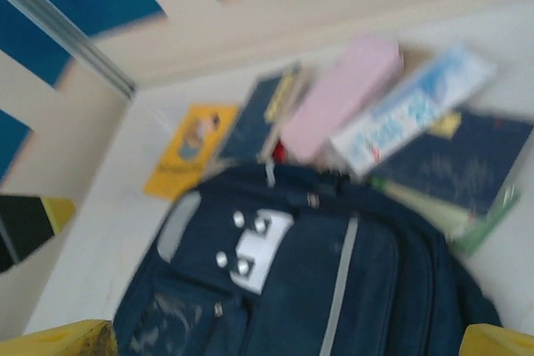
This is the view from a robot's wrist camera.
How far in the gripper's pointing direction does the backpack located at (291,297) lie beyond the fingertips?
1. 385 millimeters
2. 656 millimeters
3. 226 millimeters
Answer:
3.
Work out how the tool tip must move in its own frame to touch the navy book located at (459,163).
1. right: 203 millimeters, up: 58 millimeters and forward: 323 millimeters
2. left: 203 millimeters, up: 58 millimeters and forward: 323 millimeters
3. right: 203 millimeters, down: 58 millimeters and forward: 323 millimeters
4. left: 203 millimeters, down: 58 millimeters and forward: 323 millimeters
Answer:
3.
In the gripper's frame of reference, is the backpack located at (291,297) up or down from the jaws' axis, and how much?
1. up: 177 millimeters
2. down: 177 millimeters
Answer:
2.
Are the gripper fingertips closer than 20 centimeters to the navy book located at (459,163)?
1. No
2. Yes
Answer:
1.
